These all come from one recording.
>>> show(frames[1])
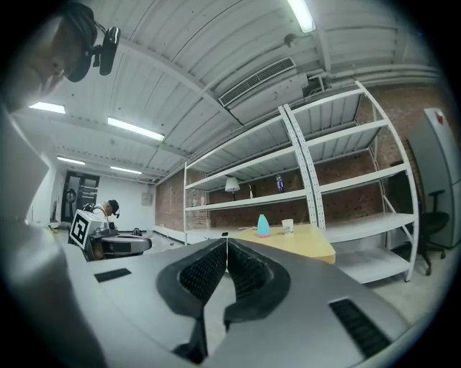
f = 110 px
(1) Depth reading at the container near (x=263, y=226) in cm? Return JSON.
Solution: {"answer_cm": 63}
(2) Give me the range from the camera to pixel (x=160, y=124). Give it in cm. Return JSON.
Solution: {"answer_cm": 202}
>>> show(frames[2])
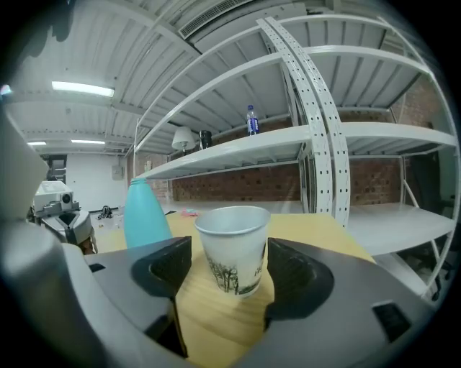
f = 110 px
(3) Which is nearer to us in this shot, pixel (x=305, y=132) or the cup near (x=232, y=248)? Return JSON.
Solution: {"answer": "cup near (x=232, y=248)"}
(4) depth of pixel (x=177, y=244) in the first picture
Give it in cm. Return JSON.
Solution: {"answer_cm": 282}
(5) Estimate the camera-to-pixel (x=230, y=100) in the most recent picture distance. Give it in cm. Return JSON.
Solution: {"answer_cm": 65}
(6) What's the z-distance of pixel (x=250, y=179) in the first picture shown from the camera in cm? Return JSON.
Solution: {"answer_cm": 182}
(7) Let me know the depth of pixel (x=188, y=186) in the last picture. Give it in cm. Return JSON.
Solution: {"answer_cm": 160}
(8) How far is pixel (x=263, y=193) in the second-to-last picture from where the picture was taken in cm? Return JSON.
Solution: {"answer_cm": 168}
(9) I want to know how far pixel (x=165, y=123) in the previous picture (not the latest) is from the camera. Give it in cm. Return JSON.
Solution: {"answer_cm": 204}
